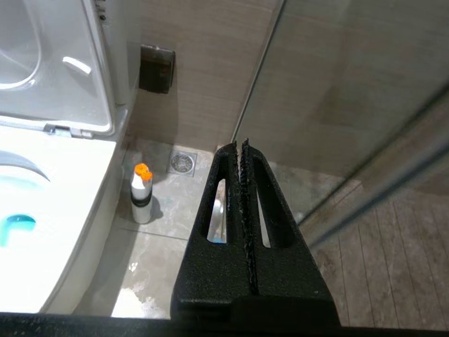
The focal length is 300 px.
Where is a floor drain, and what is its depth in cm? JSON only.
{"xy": [182, 159], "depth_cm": 113.8}
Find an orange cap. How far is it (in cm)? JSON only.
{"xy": [141, 169], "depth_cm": 77.8}
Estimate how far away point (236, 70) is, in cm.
84.3
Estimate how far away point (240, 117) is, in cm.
95.5
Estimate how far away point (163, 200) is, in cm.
103.3
